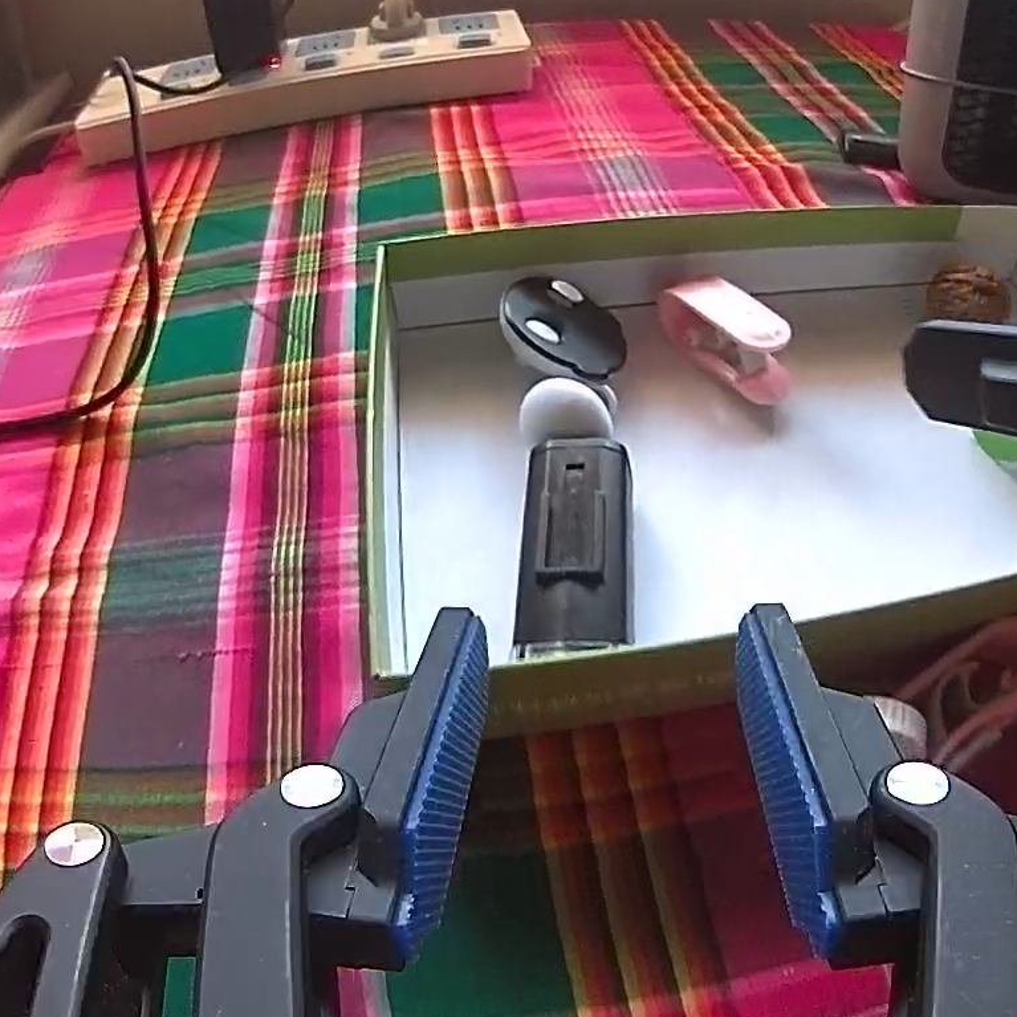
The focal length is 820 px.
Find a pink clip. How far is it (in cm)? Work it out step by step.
Location: (715, 324)
Edges: (664, 291), (790, 375)
Apparent size = √((790 − 664)² + (375 − 291)²) = 151 px
Actual size ≈ 4.5 cm
Depth = focal length × actual size / apparent size = 820 × 4.5 / 151 = 24.4 cm
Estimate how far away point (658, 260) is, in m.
0.258
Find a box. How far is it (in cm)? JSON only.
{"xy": [862, 515], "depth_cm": 21.3}
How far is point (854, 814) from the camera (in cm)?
7.3
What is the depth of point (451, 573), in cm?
19.6
